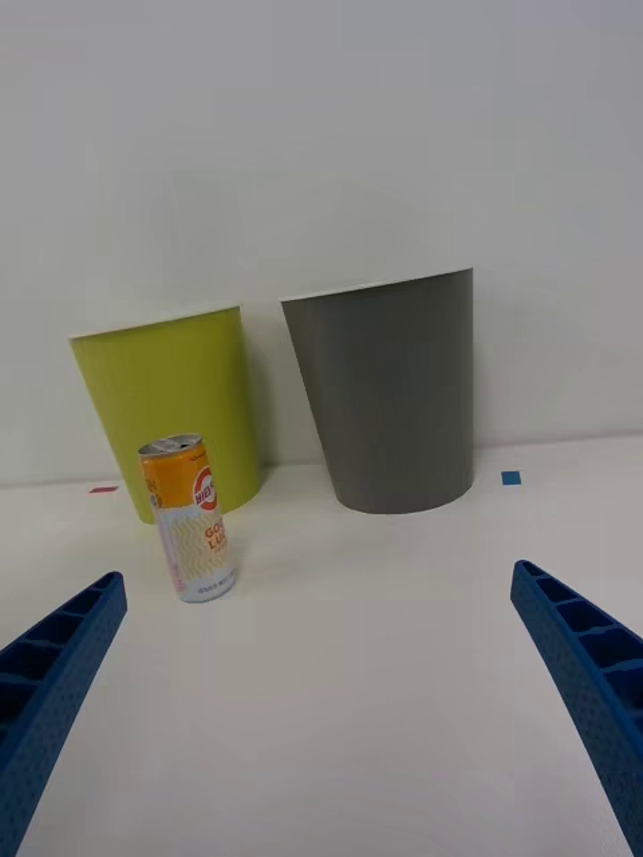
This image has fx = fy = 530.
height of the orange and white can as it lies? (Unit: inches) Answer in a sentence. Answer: It stands 5.2 inches high.
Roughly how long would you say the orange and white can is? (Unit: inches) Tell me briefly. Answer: 5.5 inches, roughly.
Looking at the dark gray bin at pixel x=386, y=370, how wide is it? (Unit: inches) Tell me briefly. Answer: Roughly 6.5 inches.
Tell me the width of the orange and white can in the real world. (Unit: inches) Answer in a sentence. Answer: My estimate is 1.9 inches.
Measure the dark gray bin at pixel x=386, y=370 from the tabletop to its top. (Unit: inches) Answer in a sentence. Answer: It's 8.7 inches tall.
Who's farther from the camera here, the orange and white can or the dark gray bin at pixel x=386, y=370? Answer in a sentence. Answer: The dark gray bin is further away.
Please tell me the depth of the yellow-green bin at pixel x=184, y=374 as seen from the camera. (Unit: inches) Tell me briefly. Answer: Close to 21.6 inches.
